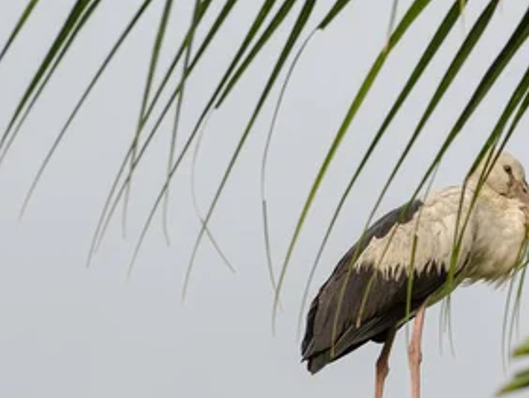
depth of the bird located at (423, 273)
I need it in feet. 16.2
